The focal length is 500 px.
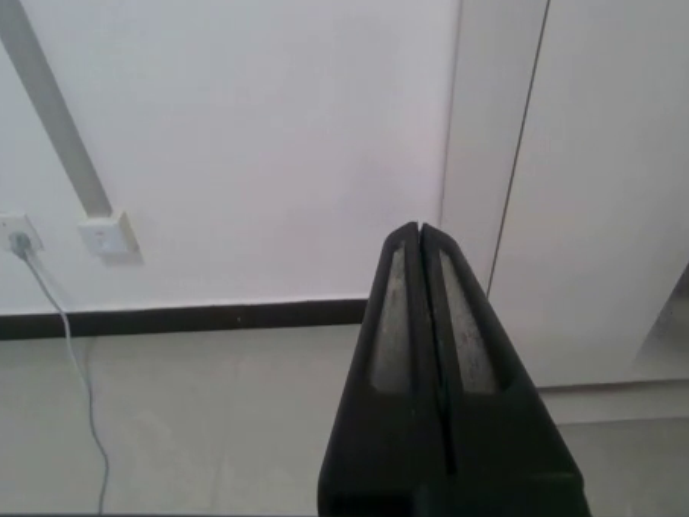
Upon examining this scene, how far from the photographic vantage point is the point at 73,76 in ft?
1.95

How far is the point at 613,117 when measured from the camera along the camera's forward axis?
387 mm

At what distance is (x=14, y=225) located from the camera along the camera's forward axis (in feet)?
2.37

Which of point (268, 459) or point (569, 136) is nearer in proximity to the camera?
point (569, 136)

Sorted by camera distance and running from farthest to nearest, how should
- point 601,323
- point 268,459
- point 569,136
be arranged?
1. point 268,459
2. point 601,323
3. point 569,136

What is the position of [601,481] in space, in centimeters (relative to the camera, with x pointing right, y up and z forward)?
(37.1, -32.3, 68.3)

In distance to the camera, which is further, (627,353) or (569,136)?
(627,353)

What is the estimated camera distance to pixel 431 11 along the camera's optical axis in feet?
1.83

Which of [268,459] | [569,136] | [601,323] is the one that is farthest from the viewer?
[268,459]

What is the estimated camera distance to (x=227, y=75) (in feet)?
1.96

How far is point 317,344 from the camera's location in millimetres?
845

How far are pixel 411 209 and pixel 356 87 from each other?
198 mm

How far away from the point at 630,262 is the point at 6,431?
88.3 centimetres

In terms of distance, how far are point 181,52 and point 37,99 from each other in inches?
7.02

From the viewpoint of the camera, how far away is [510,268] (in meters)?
0.49

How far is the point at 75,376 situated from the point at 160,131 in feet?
1.45

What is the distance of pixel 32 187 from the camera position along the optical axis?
68.5 centimetres

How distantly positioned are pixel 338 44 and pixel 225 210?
28.0cm

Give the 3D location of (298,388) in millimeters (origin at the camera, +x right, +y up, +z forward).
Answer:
(-73, -208, 792)

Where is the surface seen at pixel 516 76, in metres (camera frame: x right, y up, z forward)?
(0.129, 0.137, 0.365)

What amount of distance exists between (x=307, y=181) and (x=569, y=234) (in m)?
0.36

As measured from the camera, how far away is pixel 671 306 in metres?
0.73
